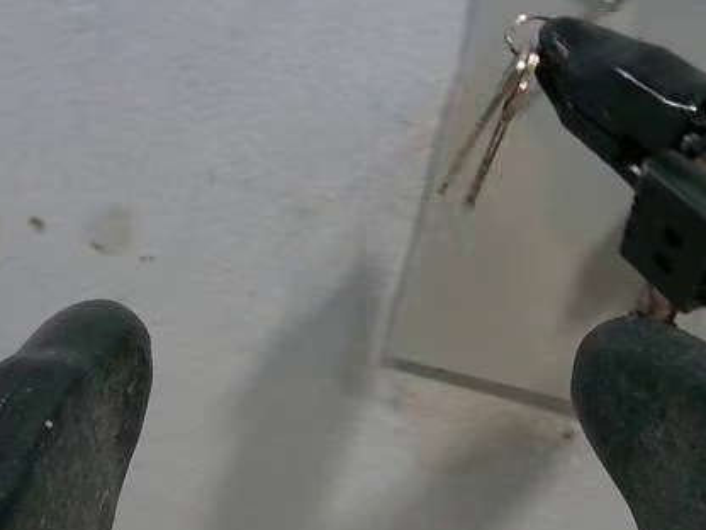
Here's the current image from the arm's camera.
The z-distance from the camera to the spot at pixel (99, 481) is 7.9 centimetres.
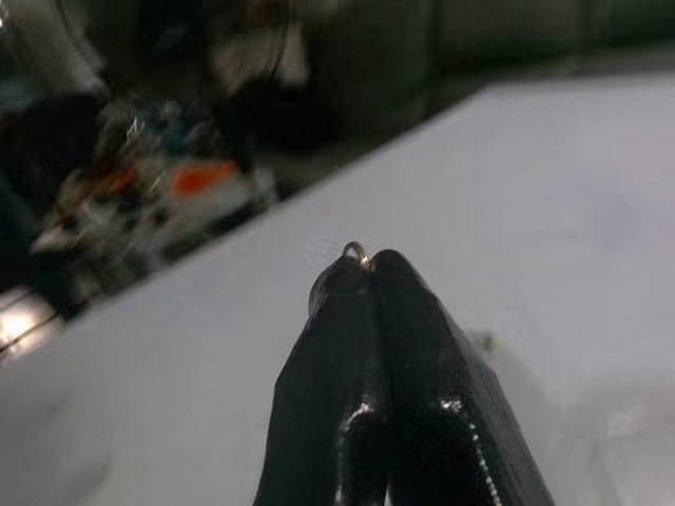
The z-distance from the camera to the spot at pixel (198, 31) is 87.8 centimetres.
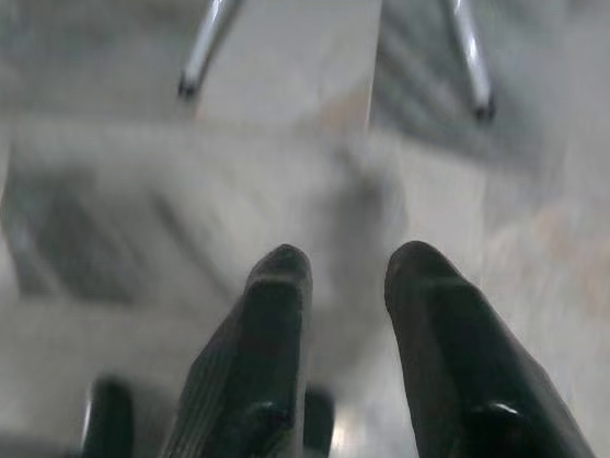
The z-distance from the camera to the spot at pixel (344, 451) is 59.5 centimetres.
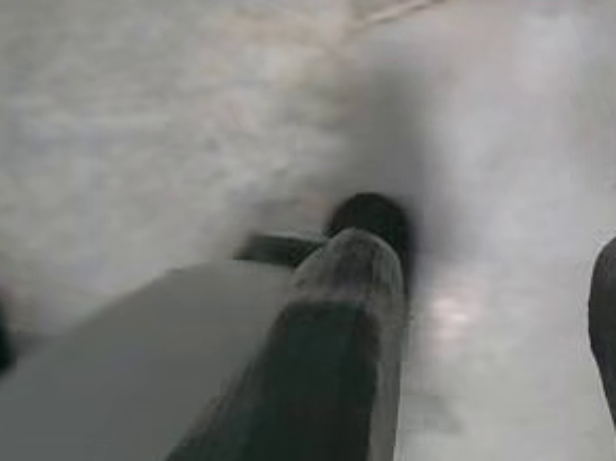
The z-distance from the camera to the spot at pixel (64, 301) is 66.5 centimetres.
